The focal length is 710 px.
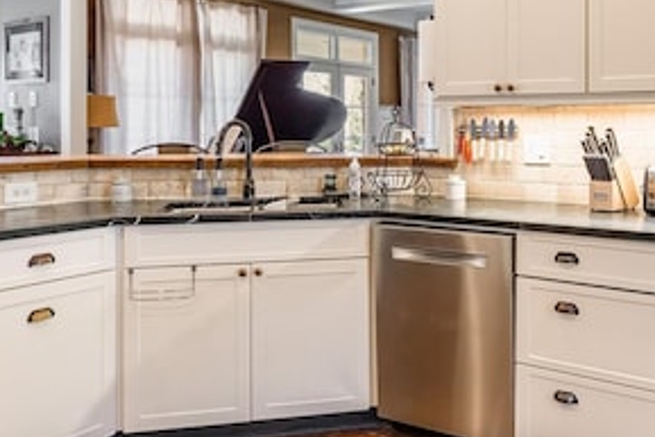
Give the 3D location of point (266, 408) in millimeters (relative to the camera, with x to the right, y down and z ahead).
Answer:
(-218, 745, 2994)

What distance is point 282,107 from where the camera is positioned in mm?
4894

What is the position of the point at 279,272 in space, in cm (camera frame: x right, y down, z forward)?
(-17, 21, 293)

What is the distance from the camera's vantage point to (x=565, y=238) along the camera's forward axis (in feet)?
7.85

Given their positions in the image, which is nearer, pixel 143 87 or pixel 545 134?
pixel 545 134

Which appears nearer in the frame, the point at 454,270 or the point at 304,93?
the point at 454,270

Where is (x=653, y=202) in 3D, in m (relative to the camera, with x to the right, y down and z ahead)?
(1.25, -0.06, 2.55)

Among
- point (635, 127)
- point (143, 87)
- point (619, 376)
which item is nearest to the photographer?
point (619, 376)

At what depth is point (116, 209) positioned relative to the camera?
3061 millimetres

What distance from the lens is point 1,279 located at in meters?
2.56

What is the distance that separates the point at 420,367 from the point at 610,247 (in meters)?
0.94

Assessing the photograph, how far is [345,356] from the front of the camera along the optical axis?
300 centimetres

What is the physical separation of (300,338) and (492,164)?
3.86 ft

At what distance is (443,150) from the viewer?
3.41 m

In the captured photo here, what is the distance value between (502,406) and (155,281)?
4.58 ft

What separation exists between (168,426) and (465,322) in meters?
1.22

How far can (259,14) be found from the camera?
738cm

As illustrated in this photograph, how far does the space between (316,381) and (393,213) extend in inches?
29.6

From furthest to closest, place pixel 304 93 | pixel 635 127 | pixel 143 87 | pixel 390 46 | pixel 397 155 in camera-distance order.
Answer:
pixel 390 46 > pixel 143 87 > pixel 304 93 > pixel 397 155 > pixel 635 127

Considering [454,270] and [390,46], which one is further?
[390,46]

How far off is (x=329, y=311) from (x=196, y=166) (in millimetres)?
953

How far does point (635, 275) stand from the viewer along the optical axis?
7.32 ft

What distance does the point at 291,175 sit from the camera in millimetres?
3449
